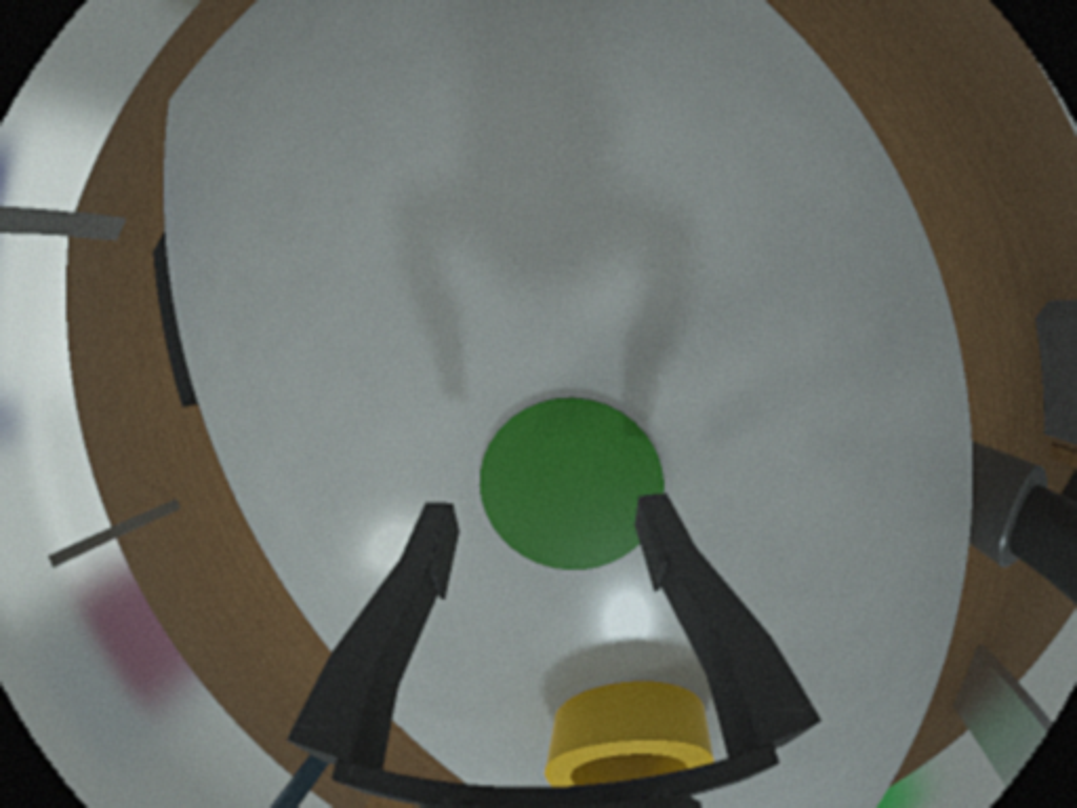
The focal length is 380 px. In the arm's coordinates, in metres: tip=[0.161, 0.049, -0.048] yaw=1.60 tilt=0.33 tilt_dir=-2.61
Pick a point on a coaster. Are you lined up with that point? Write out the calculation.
Coaster: at (569, 482)
Going straight down, the gripper lands at: (557, 482)
Gap right in the image ≈ 0.005 m
Gap up in the image ≈ 0.000 m
Image right, in the arm's axes = (cos(yaw), sin(yaw)) = (cos(1.60), sin(1.60)) = (-0.029, 1.000)
Image up, in the arm's axes = (-sin(yaw), cos(yaw)) = (-1.000, -0.029)
Move = gap right * image right + gap up * image up = 0.005 * (-0.029, 1.000) + 0.000 * (-1.000, -0.029) = (0.000, 0.005) m
Target = tip + move = (0.161, 0.049) + (0.000, 0.005) = (0.161, 0.054) m
Length of the move = sqrt(0.000^2 + 0.005^2) = 0.005 m
Lined up (within 0.02 m)? 0.005 < 0.02, so yes
